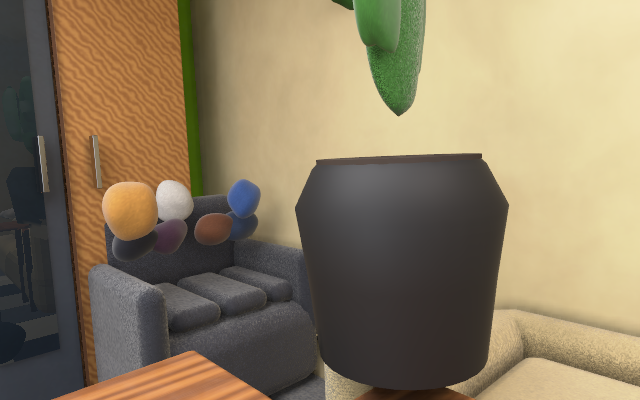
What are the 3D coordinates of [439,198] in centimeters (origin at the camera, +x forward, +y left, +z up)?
(75.6, -20.1, 0.3)

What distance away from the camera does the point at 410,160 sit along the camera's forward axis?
78.1cm

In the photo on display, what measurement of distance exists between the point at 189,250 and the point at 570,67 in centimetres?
200.1

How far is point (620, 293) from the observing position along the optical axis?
131.0cm

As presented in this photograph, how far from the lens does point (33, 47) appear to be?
77.64 inches

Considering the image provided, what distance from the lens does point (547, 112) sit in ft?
4.615

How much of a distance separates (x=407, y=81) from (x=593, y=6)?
0.784 m

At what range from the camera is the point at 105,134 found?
7.188ft

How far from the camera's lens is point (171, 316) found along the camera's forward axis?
193.3 cm

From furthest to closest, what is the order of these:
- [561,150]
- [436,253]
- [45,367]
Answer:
[45,367] → [561,150] → [436,253]

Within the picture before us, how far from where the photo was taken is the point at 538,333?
140.5 cm

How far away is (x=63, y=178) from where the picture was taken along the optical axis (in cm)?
215.7

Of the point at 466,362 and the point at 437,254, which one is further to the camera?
the point at 466,362

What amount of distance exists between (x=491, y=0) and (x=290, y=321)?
5.280 feet

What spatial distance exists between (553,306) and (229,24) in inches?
88.10

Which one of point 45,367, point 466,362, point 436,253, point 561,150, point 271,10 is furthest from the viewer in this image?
point 271,10

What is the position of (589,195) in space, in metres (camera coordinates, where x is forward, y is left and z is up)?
(1.344, -0.806, 0.013)

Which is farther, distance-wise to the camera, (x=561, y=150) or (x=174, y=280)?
(x=174, y=280)

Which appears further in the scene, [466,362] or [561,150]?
[561,150]

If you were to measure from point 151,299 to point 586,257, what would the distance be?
4.960 ft

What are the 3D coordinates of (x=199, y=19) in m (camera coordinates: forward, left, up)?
(2.900, 0.777, 1.164)

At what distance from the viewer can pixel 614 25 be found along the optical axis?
49.38 inches

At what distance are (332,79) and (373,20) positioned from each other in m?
1.324
